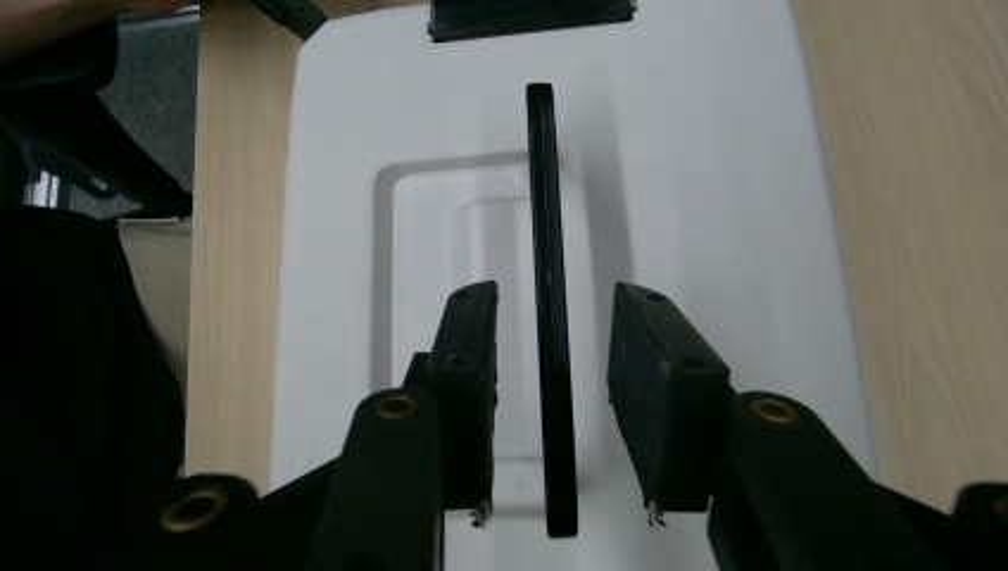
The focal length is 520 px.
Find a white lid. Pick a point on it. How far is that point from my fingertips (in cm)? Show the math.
Where the fingertips would meet: at (543, 325), depth: about 11.2 cm
White lid: at (702, 179), depth: about 15.4 cm
Forward = object depth - fingertip depth = 15.4 - 11.2 = 4.2 cm
Right of the fingertips: about 5.1 cm
Down from the fingertips: about -4.0 cm
Total distance = sqrt(forward^2 + right^2 + down^2) = sqrt(4.2^2 + 5.1^2 + (-4.0)^2) = 7.7 cm
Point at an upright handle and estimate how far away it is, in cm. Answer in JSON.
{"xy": [545, 239], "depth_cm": 11.6}
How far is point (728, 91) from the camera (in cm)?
15.8
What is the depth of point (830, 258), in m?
0.14
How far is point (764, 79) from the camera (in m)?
0.16
